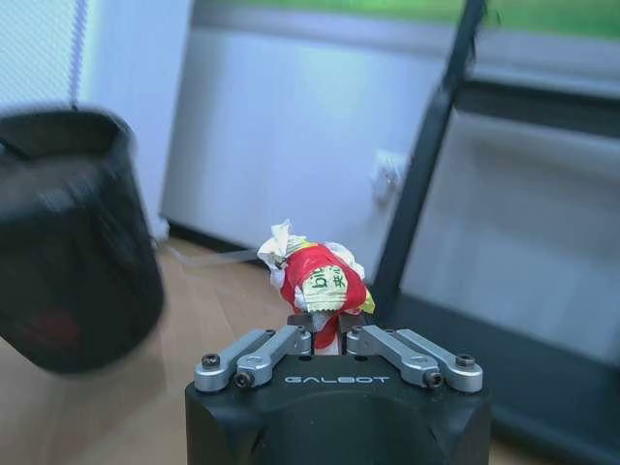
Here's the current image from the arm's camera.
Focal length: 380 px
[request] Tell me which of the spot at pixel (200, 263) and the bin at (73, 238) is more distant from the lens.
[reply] The spot at pixel (200, 263), I'd say.
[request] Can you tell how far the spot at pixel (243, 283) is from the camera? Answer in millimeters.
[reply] 1071 millimeters or so.
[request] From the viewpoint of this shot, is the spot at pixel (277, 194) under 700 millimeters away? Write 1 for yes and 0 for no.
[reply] 0
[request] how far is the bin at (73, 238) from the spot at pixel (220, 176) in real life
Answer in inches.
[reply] Approximately 36.5 inches.
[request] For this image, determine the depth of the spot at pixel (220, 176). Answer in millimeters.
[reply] Looks like 1224 millimeters.
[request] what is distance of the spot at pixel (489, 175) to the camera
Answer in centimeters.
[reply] 95.0 centimeters, roughly.
